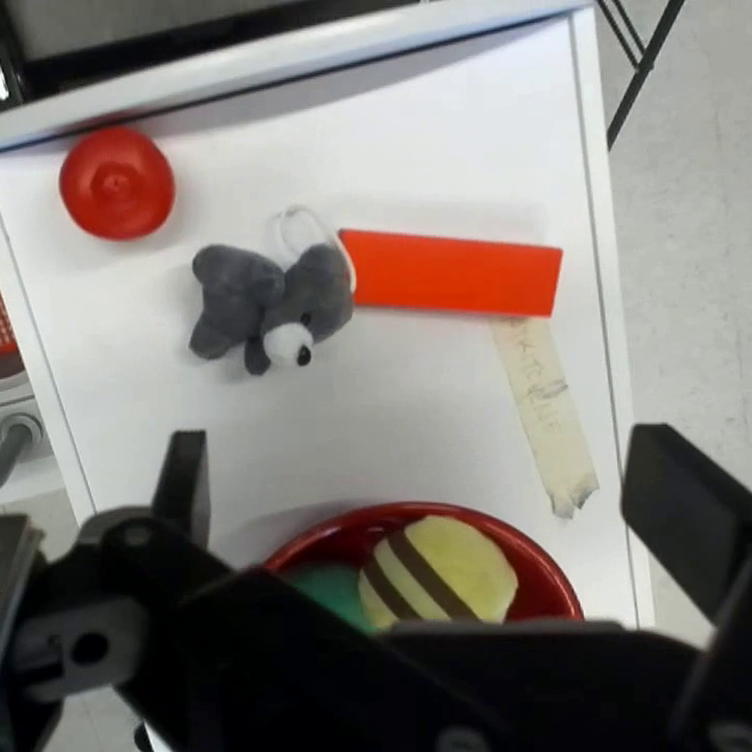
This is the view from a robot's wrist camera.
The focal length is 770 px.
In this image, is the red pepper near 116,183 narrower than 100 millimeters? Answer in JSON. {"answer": true}
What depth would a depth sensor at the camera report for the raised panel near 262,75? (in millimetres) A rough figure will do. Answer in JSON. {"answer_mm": 256}
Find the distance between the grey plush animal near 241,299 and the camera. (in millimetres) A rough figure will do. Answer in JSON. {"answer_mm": 292}
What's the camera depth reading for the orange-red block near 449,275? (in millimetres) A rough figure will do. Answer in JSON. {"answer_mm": 314}
